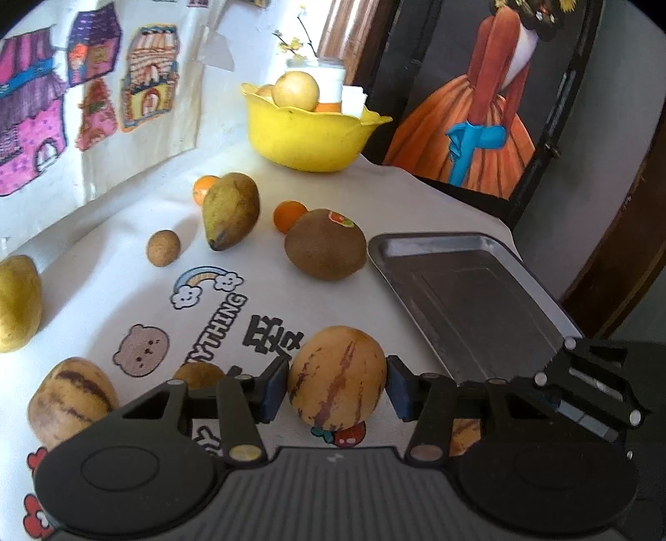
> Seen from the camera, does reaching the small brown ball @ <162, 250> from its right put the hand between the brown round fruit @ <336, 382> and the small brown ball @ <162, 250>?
yes
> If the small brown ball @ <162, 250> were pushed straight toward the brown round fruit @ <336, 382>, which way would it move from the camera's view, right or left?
right
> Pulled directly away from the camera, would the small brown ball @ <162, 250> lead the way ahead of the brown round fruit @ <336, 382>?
yes
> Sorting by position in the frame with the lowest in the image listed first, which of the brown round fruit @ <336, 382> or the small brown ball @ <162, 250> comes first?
the brown round fruit
